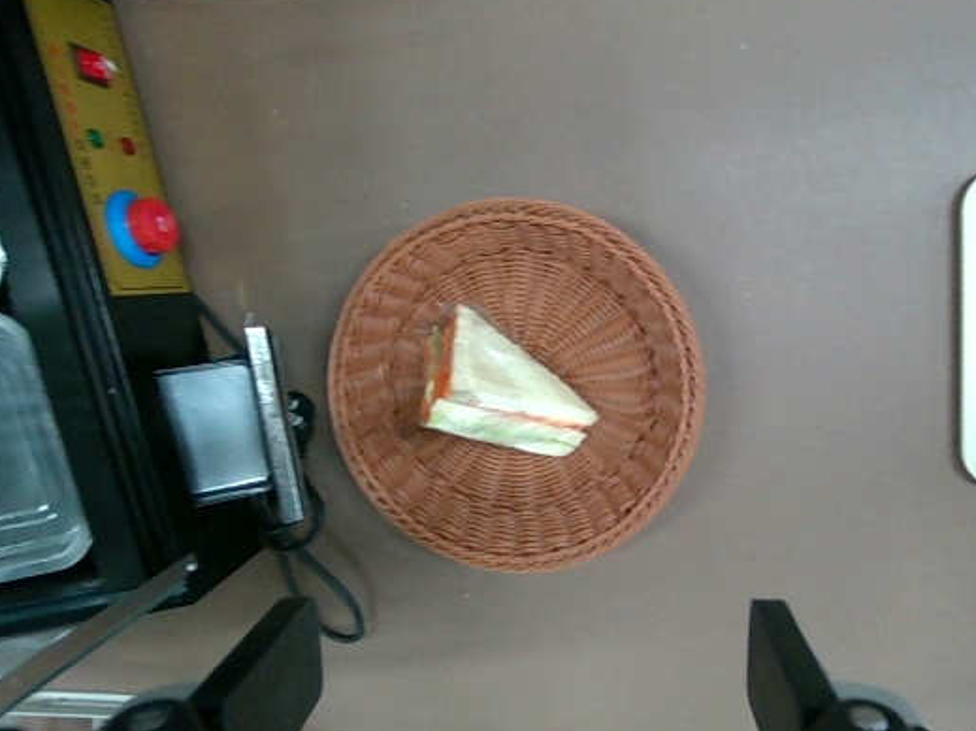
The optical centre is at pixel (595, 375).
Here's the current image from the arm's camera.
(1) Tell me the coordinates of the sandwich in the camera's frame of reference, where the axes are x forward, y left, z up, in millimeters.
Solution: (511, 66, -13)
